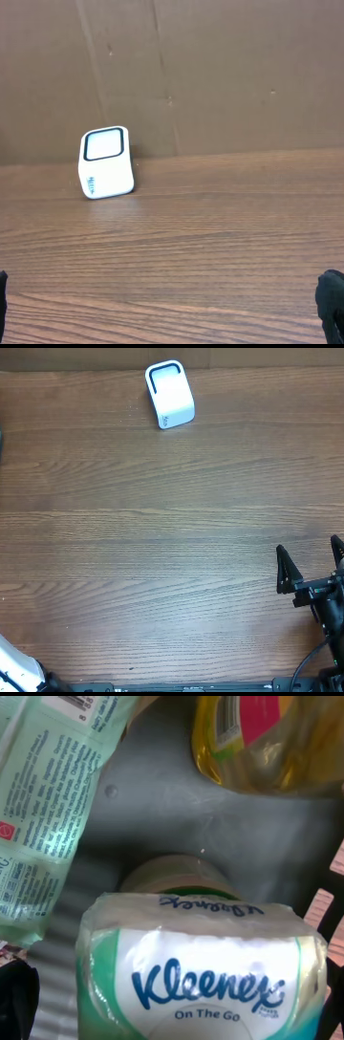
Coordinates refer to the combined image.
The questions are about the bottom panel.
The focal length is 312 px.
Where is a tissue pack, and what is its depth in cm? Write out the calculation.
Location: (200, 973)
Endpoints: (76, 966), (326, 966)
Span in the image = 326 - 76 = 250 px
True span ≈ 5.2 cm
Depth = focal length × true span / span in the image = 312 × 5.2 / 250 = 6.5 cm
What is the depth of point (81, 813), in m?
0.110
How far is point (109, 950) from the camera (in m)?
0.060
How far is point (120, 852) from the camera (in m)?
0.164
